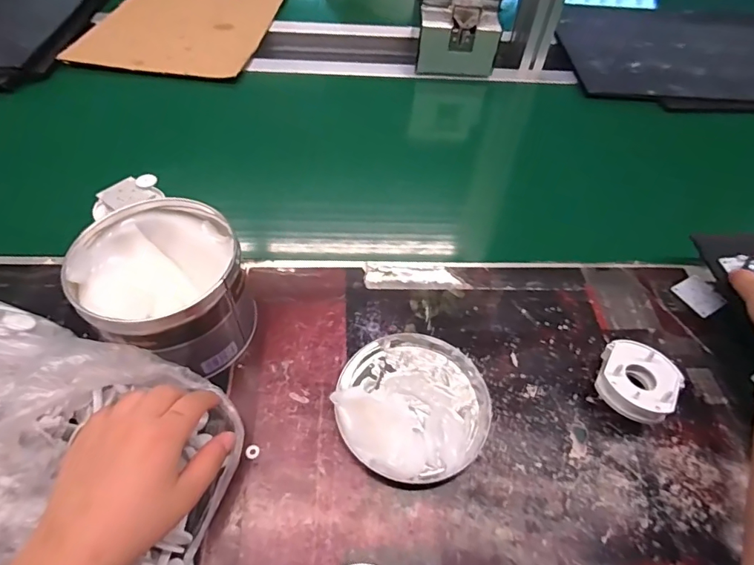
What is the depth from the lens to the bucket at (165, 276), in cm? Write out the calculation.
Opposite edges: (62, 290), (249, 290)
Real span parallel to the image plane ~ 16.0 cm
Apparent span = 249 - 62 = 187 px
Focal length ~ 470 px
Depth = focal length * real span / apparent span = 470 * 16.0 / 187 = 40.2 cm
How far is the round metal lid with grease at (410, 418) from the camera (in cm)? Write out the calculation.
Opposite edges: (333, 409), (492, 409)
Real span parallel to the image plane ~ 13.3 cm
Apparent span = 492 - 333 = 159 px
Depth = focal length * real span / apparent span = 470 * 13.3 / 159 = 39.3 cm
